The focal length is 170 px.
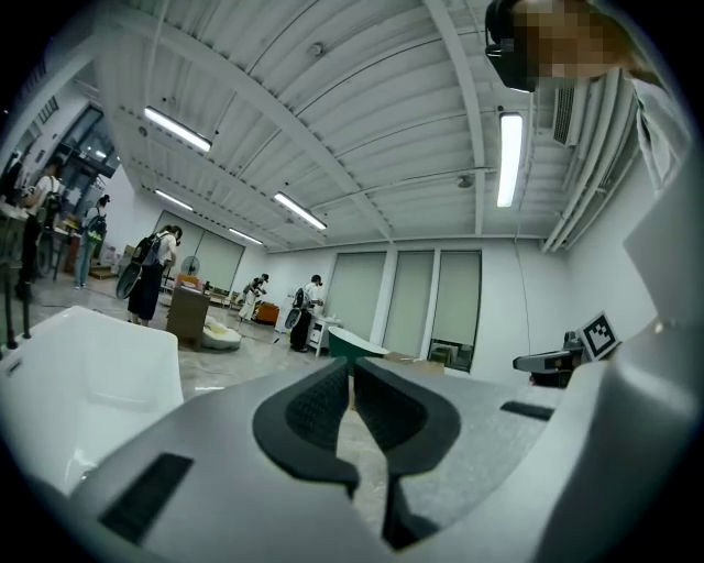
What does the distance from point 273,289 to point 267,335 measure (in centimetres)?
242.5

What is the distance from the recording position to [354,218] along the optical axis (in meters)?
3.379

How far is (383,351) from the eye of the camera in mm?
2774

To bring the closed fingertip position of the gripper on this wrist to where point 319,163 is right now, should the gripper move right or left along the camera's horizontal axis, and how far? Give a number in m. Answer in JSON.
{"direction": "left", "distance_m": 0.421}

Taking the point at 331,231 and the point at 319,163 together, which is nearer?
the point at 319,163

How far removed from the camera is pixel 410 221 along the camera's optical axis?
3041mm

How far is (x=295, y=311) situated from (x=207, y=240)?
14.401 feet

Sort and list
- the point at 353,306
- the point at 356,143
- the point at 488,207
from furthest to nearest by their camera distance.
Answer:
the point at 353,306 → the point at 488,207 → the point at 356,143

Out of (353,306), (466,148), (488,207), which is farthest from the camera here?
(353,306)

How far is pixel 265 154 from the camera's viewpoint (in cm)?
197.7

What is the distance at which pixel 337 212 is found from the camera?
3.306 m

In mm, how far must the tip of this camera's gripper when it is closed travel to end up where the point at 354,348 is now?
2790

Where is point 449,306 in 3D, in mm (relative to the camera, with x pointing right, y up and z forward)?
(1796, -506, 2772)

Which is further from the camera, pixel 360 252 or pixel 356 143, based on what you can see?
pixel 360 252

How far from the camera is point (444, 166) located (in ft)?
5.496

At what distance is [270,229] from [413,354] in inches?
204.14

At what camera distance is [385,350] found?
2888mm

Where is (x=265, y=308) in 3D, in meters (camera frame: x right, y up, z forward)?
(-2.884, -0.991, 5.119)

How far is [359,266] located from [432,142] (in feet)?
10.244

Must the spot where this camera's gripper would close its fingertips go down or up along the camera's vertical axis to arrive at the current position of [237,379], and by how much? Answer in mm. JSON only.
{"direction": "down", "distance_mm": 1068}

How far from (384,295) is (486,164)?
281.8cm

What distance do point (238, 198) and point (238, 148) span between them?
5.718 ft

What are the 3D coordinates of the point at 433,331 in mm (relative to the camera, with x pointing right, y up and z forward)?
(1516, -977, 2800)

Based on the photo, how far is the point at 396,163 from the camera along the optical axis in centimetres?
185.3

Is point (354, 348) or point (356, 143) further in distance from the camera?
point (354, 348)

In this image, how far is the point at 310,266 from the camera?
5085 mm

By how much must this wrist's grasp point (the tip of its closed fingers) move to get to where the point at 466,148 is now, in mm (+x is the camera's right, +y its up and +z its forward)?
(1274, 1507, 1223)
